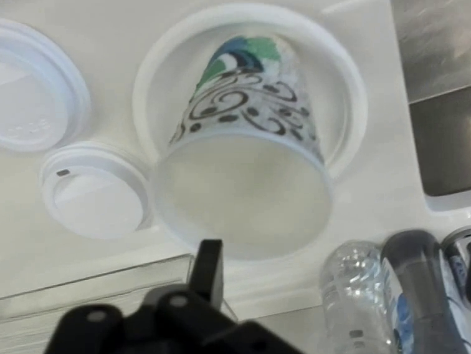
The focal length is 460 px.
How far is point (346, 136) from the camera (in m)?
0.311
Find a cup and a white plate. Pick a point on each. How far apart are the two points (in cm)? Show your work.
Cup: pixel (242, 183), depth ≈ 20.3 cm
White plate: pixel (180, 52), depth ≈ 27.1 cm
Gap in the image plane ≈ 9.0 cm
Depth gap = 27.1 - 20.3 = 6.8 cm
Straight-line distance = √(gap in the image plane² + depth gap²) = √(9.0² + 6.8²) = 11.3 cm
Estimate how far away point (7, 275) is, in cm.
43.4
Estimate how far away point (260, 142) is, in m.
0.184
